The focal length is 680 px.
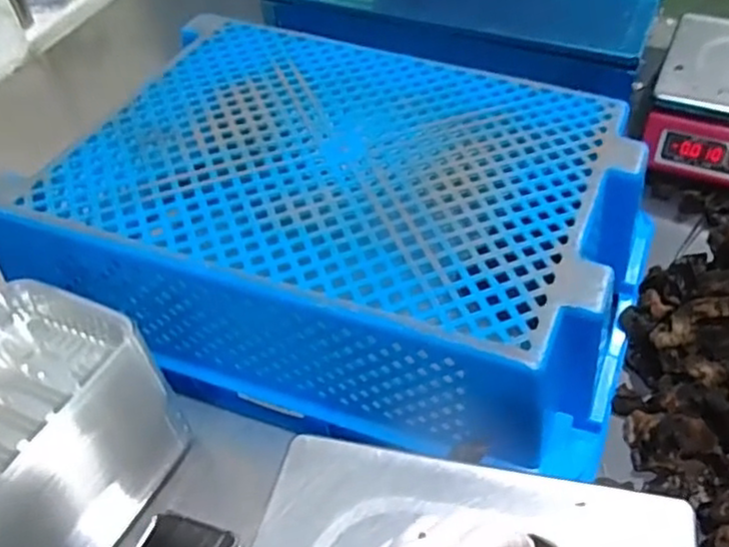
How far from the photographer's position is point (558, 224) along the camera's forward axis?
0.562 metres

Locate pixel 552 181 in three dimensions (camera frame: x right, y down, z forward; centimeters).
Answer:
(17.1, -8.3, 60.2)

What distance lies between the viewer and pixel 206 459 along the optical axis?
64.4 centimetres

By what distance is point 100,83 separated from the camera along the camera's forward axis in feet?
4.197

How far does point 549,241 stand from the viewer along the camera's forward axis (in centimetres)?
54.8

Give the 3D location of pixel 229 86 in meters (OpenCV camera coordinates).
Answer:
(-0.136, -0.193, 0.741)

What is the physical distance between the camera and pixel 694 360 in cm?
61.7

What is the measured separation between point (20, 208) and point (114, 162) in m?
0.087

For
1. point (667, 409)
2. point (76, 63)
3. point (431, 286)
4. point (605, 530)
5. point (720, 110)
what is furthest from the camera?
point (76, 63)

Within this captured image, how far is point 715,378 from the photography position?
0.603 meters

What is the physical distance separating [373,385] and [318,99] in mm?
317

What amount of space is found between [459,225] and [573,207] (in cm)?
10.4

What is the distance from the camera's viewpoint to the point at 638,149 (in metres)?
0.628

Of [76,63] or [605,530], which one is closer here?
[605,530]

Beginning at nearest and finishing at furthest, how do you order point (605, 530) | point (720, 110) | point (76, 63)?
point (605, 530), point (720, 110), point (76, 63)

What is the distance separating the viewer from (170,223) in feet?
1.980

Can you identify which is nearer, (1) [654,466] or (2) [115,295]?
(1) [654,466]

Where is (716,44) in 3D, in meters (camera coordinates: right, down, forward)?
(0.464, -0.303, 0.853)

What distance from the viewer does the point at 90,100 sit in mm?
1241

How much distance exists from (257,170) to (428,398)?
10.46 inches

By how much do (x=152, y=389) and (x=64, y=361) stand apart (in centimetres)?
6.5

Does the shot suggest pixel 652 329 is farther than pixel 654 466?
Yes

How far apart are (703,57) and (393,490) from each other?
2.328 feet
